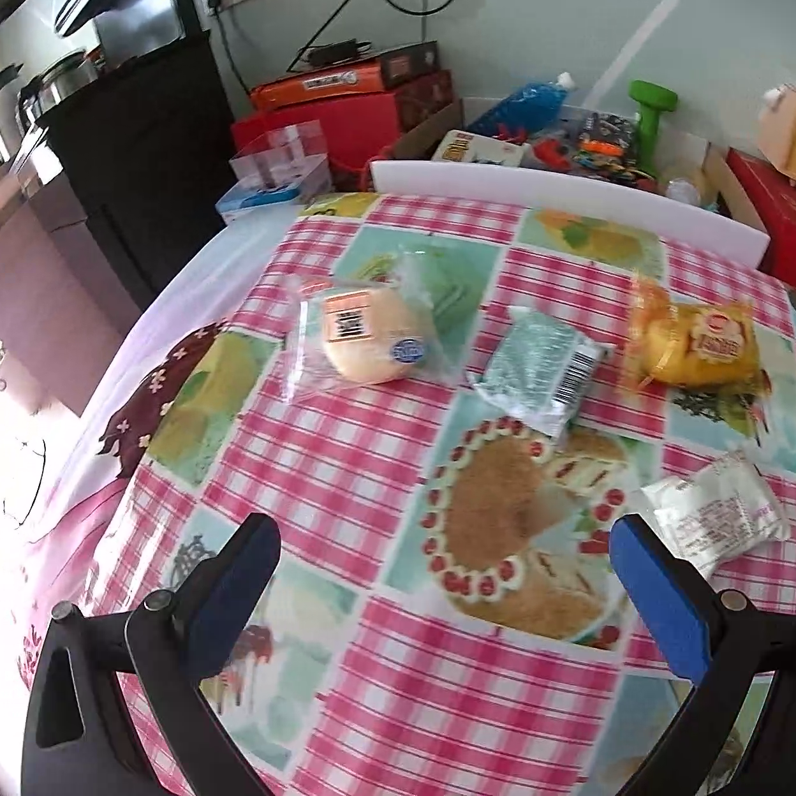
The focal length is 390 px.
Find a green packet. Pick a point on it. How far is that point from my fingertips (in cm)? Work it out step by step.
Where the fingertips would meet: at (441, 507), depth: about 13.1 cm
Green packet: at (537, 368), depth: about 19.8 cm
Ahead = object depth - fingertip depth = 19.8 - 13.1 = 6.7 cm
Right of the fingertips: about 4.9 cm
Down from the fingertips: about -5.4 cm
Straight-line distance = sqrt(ahead^2 + right^2 + down^2) = sqrt(6.7^2 + 4.9^2 + (-5.4)^2) = 9.9 cm
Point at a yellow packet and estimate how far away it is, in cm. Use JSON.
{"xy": [693, 346], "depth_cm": 17.9}
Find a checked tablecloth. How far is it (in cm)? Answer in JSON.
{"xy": [342, 478], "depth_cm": 20.3}
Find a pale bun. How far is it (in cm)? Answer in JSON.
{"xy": [368, 340], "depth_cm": 20.5}
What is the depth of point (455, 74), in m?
0.469
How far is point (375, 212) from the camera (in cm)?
30.6
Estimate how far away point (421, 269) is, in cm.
27.2
